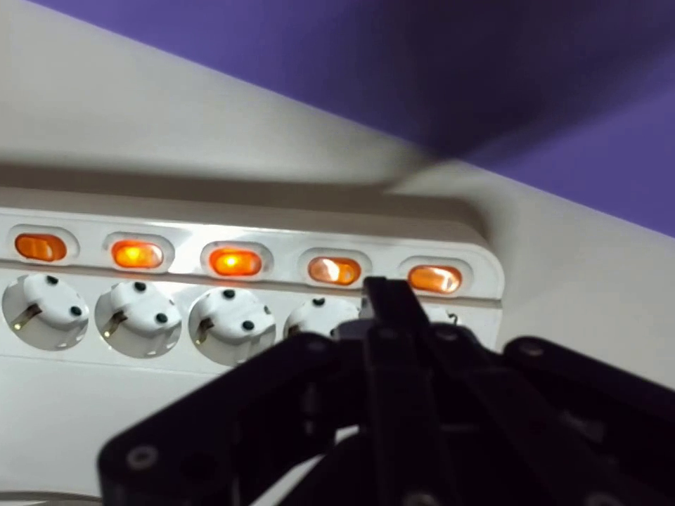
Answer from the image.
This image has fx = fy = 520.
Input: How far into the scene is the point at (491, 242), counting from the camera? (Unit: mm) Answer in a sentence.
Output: From the lens, the point at (491, 242) is about 257 mm away.
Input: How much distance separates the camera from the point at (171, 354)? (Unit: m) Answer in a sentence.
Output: The point at (171, 354) is at a depth of 0.226 m.
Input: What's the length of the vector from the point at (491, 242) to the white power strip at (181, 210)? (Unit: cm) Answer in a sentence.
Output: The point at (491, 242) and the white power strip at (181, 210) sit about 14.8 cm from each other.
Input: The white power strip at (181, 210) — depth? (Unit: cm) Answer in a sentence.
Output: Measured from the camera, the white power strip at (181, 210) is 21.7 cm away.
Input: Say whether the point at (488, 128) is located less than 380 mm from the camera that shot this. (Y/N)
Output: Y
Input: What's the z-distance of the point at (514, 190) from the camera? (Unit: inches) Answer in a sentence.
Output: The distance between the lens and the point at (514, 190) is 9.7 in.
